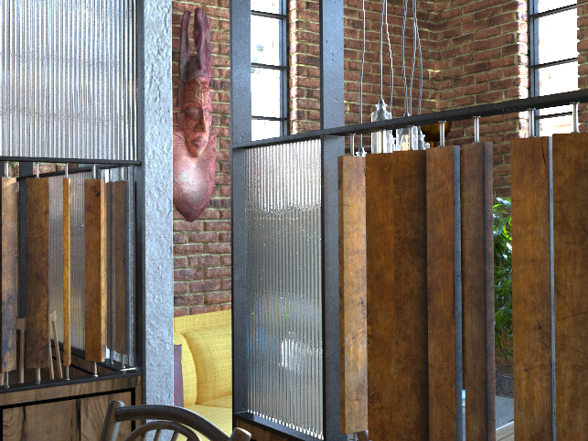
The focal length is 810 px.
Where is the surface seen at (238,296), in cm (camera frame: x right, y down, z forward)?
(-12, 17, 179)

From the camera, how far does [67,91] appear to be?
2.16m

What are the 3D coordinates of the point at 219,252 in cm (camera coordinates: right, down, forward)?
(-42, 17, 445)

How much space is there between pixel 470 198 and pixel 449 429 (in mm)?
364

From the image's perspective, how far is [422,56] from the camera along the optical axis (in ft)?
17.6

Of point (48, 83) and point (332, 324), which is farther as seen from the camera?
point (48, 83)

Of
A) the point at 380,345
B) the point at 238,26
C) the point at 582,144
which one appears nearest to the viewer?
the point at 582,144

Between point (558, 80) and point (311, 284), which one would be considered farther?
point (558, 80)

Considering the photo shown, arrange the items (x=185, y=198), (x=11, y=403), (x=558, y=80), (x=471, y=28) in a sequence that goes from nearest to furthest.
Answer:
(x=11, y=403), (x=185, y=198), (x=558, y=80), (x=471, y=28)

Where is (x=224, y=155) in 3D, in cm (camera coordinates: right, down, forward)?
(-39, -36, 447)

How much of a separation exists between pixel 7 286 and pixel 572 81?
12.1 feet

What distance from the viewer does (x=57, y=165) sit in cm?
356

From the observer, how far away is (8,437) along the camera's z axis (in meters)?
2.06

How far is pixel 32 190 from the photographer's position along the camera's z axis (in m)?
2.11

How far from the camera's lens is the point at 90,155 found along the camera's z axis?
86.4 inches

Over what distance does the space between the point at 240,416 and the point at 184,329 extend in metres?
2.37

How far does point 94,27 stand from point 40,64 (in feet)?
0.63

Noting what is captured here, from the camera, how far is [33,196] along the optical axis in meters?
2.11

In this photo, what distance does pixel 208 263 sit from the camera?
4.42 metres

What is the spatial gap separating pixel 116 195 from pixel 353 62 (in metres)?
2.96

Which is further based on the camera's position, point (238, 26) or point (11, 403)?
point (11, 403)

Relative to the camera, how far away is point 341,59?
153 centimetres

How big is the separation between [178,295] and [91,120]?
2.23m
